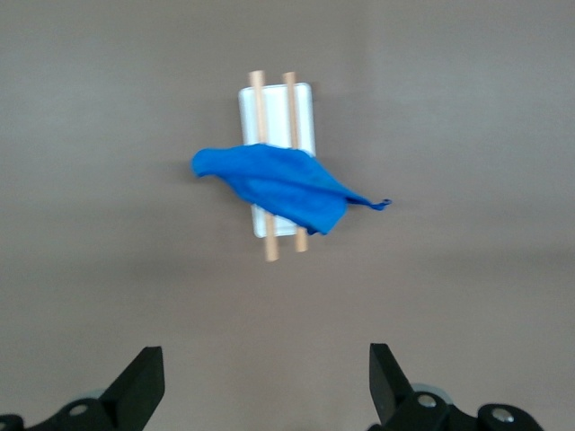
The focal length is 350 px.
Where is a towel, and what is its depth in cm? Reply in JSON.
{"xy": [282, 180], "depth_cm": 42.0}
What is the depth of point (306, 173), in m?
0.455
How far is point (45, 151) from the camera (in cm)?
55.7
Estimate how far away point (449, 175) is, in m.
0.572
